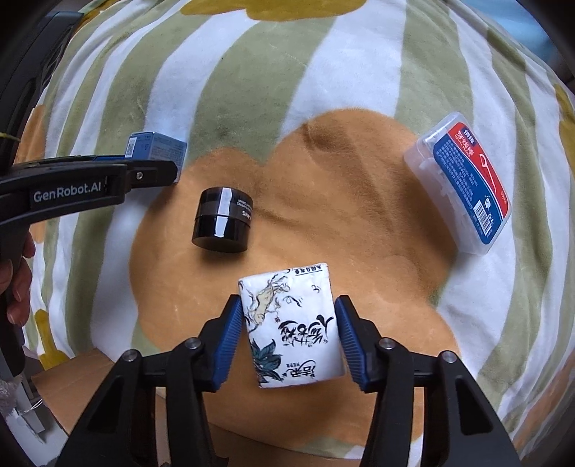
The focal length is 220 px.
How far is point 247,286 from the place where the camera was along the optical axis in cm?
10.2

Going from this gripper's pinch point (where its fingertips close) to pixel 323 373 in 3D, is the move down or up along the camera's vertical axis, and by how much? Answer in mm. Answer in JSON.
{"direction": "down", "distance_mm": 25}

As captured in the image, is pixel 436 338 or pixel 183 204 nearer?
pixel 436 338

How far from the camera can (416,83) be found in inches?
4.17

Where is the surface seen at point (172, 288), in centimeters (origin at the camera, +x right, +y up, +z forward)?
(-7.9, -3.1, 13.4)

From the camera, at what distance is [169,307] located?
5.24 inches

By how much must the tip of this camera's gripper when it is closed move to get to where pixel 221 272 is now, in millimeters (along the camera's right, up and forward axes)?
(-41, 18, 1)

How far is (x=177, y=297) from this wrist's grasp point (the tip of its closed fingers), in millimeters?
75

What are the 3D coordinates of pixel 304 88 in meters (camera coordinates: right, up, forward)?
(0.011, 0.099, 0.115)

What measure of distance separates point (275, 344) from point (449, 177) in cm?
11.7

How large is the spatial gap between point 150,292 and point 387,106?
0.677ft

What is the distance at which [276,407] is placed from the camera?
4.50 inches

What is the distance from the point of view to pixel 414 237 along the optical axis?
113 millimetres

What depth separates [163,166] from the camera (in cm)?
12.3

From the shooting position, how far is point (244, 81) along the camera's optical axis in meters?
0.120

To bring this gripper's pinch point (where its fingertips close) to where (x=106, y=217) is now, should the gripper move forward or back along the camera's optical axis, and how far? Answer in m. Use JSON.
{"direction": "forward", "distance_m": 0.021}

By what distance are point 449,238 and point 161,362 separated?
0.158 meters

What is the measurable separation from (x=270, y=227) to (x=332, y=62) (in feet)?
0.409

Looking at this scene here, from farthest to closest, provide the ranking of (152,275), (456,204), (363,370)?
(152,275)
(456,204)
(363,370)

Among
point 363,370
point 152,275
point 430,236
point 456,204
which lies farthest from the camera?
point 152,275

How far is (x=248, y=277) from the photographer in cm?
10.3

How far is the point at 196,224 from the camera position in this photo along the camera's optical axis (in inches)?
4.53

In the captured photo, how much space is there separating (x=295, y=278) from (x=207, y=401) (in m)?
0.119

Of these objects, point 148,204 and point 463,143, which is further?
point 148,204

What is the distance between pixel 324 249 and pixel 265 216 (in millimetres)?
40

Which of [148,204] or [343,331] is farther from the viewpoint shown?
[148,204]

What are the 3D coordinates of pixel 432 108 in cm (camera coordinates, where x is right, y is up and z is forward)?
(10.0, 9.2, 10.5)
